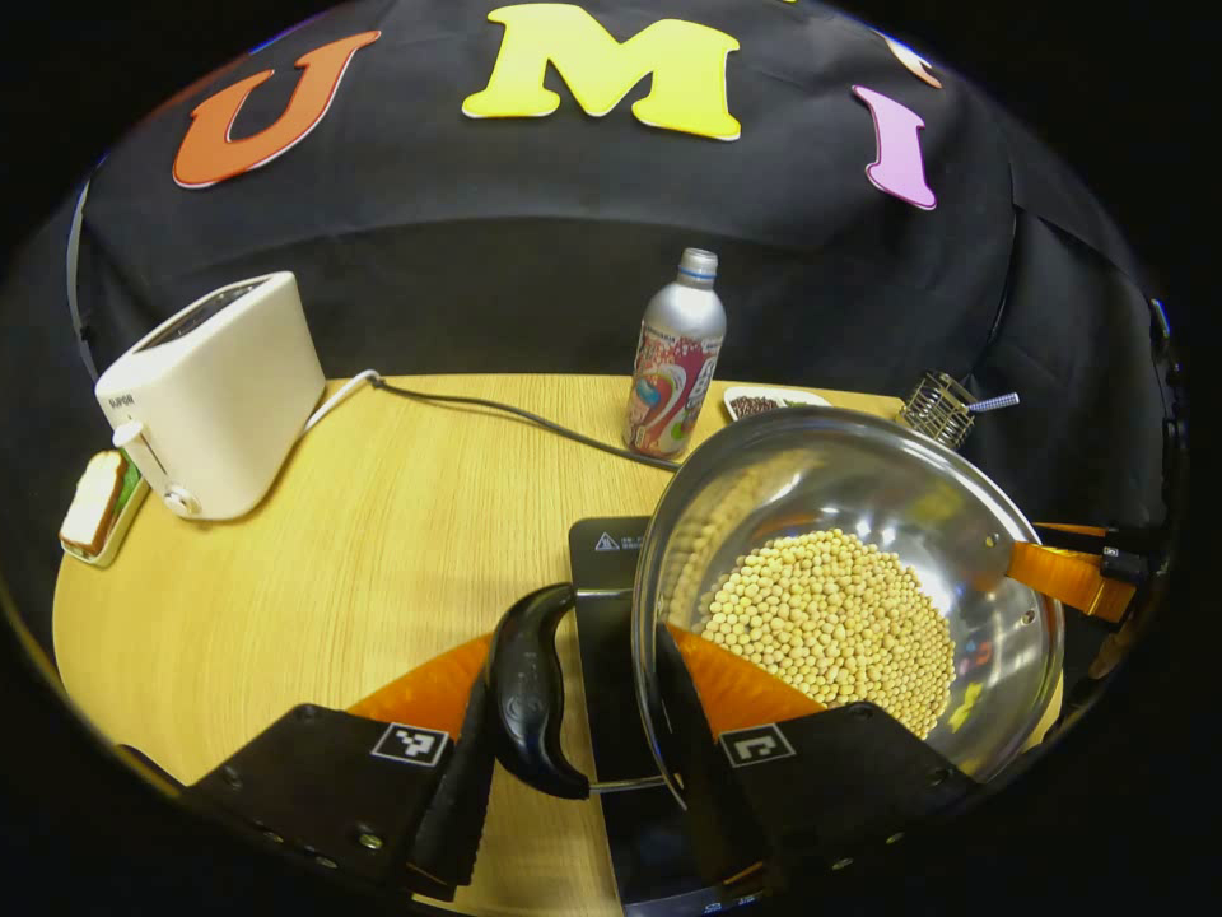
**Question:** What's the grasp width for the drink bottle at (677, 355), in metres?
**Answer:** 0.059 m

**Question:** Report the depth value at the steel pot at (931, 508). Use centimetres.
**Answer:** 19.9 cm

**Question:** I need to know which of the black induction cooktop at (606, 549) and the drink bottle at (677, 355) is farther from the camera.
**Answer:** the drink bottle

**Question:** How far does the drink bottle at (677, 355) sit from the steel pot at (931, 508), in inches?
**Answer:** 8.3 in

